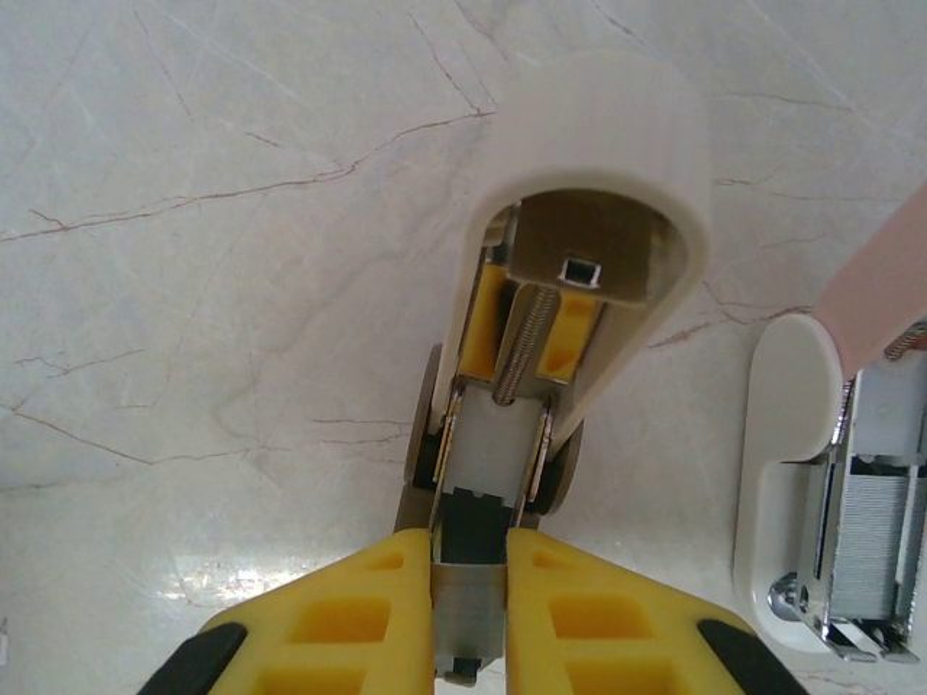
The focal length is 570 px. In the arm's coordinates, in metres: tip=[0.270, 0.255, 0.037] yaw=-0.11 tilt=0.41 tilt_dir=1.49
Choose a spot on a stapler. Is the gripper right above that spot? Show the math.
Stapler: pixel (584, 252)
Where the gripper would land: (465, 564)
Offset right in the picture: about 0.013 m
Offset up in the picture: about 0.046 m
Picture right, in the arm's axes = (cos(yaw), sin(yaw)) = (cos(-0.11), sin(-0.11)) = (0.994, -0.110)
Picture up, in the arm's axes = (-sin(yaw), cos(yaw)) = (0.110, 0.994)
Move = offset right * picture right + offset up * picture up = 0.013 * (0.994, -0.110) + 0.046 * (0.110, 0.994) = (0.018, 0.044) m
Goal = tip + move = (0.270, 0.255) + (0.018, 0.044) = (0.288, 0.299) m
Distance to move = sqrt(0.018^2 + 0.044^2) = 0.048 m
Lined up (within 0.02 m)? 0.048 >= 0.02, so no
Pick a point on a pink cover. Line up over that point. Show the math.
Pink cover: pixel (874, 297)
Where the gripper would land: (465, 564)
Offset right in the picture: about 0.061 m
Offset up in the picture: about 0.042 m
Picture right, in the arm's axes = (cos(yaw), sin(yaw)) = (cos(-0.11), sin(-0.11)) = (0.994, -0.110)
Picture up, in the arm's axes = (-sin(yaw), cos(yaw)) = (0.110, 0.994)
Move = offset right * picture right + offset up * picture up = 0.061 * (0.994, -0.110) + 0.042 * (0.110, 0.994) = (0.065, 0.035) m
Goal = tip + move = (0.270, 0.255) + (0.065, 0.035) = (0.335, 0.290) m
Distance to move = sqrt(0.065^2 + 0.035^2) = 0.074 m
Lined up to begin with (within 0.02 m)? 0.074 >= 0.02, so no
